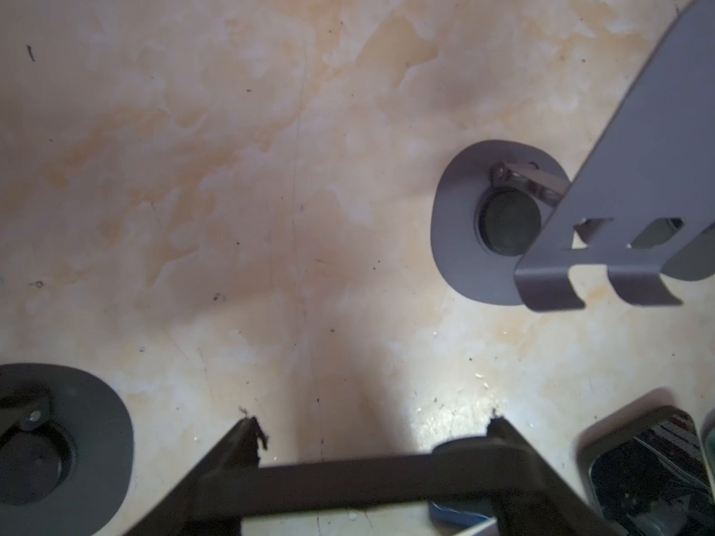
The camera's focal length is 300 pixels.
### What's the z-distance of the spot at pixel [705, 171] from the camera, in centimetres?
It's 7.6 centimetres away.

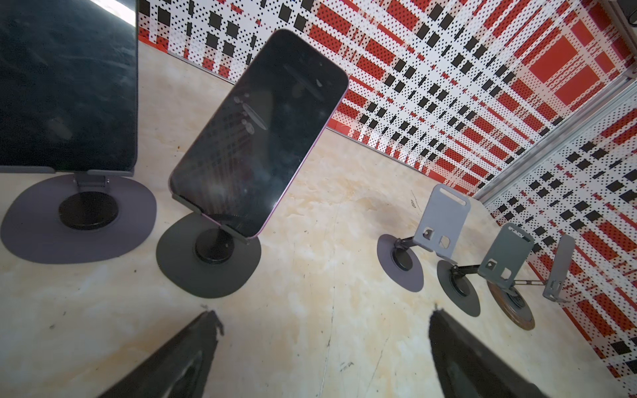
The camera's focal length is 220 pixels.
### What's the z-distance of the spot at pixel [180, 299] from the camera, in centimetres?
It's 17.2 centimetres away.

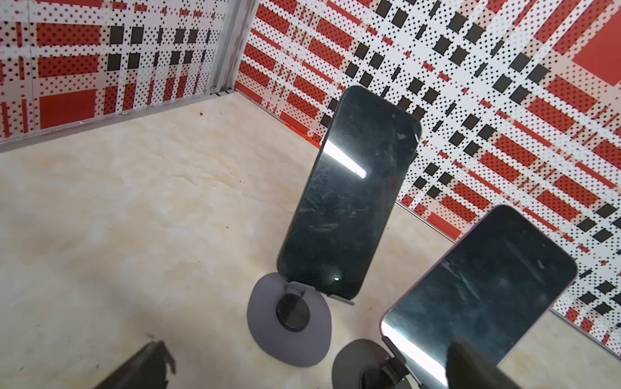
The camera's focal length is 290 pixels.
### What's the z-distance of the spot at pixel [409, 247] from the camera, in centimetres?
It's 45.8 centimetres away.

